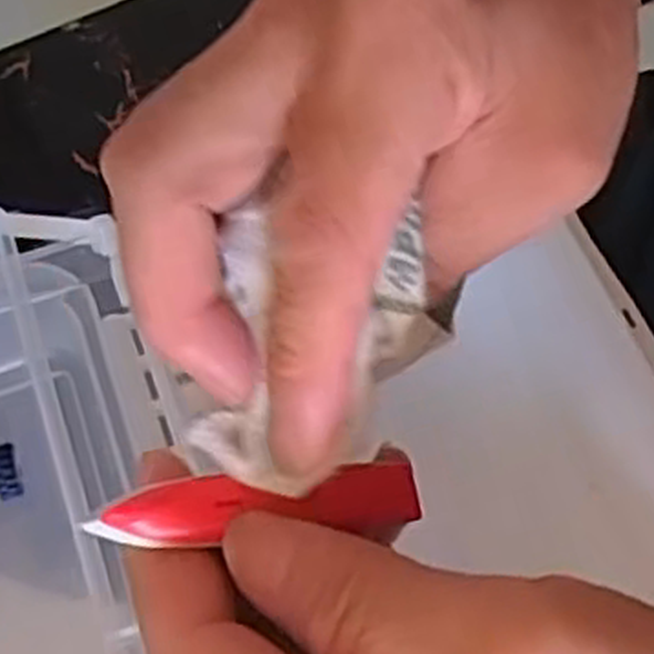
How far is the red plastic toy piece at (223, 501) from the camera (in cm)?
22.7
